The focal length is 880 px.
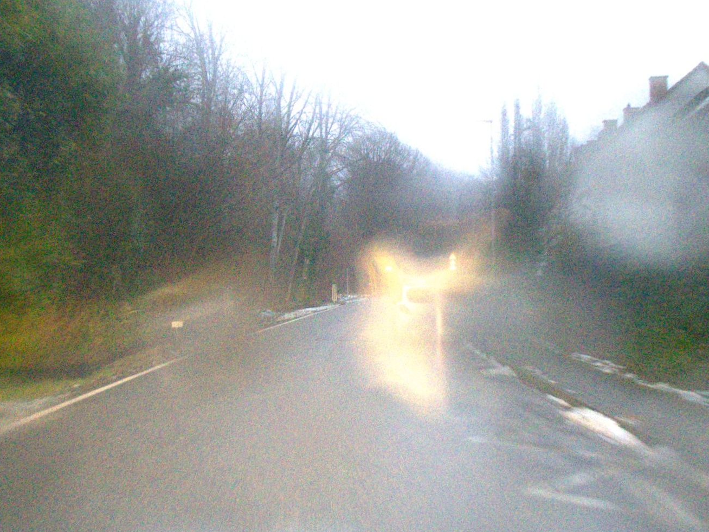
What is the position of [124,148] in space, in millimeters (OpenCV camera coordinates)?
(-5310, -2588, 19995)

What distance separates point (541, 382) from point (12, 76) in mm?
8899

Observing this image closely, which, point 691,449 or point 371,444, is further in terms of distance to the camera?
point 371,444

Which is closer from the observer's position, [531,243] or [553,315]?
[553,315]

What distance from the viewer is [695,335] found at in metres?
11.6

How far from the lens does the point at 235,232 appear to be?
126ft

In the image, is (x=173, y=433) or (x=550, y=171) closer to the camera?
(x=173, y=433)

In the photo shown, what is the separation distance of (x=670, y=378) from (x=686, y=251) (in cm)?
170

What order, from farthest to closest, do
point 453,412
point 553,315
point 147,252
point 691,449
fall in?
point 147,252 > point 553,315 > point 453,412 > point 691,449

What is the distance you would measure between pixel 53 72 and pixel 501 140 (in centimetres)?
2843

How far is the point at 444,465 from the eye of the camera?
748 centimetres

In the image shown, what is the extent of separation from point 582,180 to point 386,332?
21.3 metres

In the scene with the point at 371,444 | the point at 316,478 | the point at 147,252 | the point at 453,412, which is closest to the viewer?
the point at 316,478

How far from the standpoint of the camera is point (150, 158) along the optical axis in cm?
2432

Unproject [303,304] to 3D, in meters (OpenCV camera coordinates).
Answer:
(-3.47, 2.51, 59.77)

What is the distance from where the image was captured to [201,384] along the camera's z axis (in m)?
12.7

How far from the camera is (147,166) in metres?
23.9

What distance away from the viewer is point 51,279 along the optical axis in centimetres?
1669

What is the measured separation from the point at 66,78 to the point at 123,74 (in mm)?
1583

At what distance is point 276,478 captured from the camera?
7.10 metres

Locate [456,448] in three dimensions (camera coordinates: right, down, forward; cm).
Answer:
(95, 163, 823)

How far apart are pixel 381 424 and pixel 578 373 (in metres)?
5.15

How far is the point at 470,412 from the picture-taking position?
1049 centimetres
